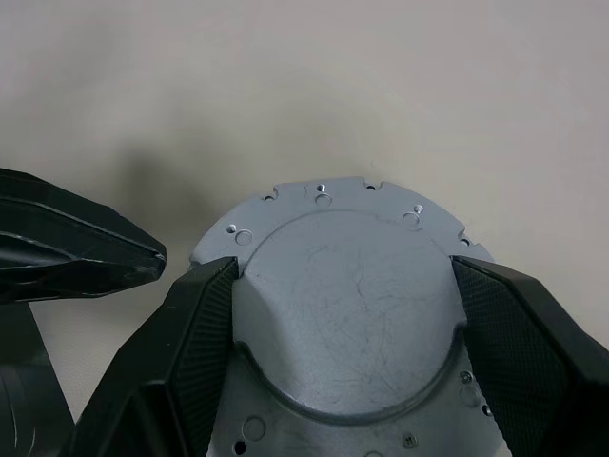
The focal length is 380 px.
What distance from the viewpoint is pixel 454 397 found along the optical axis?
81mm

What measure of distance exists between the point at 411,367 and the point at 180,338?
5.0 centimetres

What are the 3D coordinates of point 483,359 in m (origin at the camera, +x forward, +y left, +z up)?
(0.079, -0.039, -0.028)

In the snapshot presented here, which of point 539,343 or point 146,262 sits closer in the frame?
point 539,343

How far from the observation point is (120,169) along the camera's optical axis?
166 millimetres

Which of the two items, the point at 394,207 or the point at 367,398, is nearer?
the point at 367,398

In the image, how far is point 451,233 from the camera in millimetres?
105

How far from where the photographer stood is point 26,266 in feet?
0.27

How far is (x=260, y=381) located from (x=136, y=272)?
0.123 feet

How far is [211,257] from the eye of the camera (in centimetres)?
10.0

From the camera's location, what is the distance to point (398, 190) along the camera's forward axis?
0.11 metres

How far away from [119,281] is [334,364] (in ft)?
0.17

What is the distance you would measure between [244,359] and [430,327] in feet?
0.14

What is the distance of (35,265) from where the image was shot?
82mm

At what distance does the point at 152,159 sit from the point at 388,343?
0.436 ft

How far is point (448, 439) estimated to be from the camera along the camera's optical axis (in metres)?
0.08

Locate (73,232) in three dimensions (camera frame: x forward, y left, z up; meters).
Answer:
(0.086, 0.051, -0.001)

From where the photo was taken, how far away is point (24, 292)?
87 mm

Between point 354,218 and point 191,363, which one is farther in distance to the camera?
point 354,218

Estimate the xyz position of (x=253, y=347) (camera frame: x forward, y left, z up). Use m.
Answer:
(0.084, 0.010, -0.026)
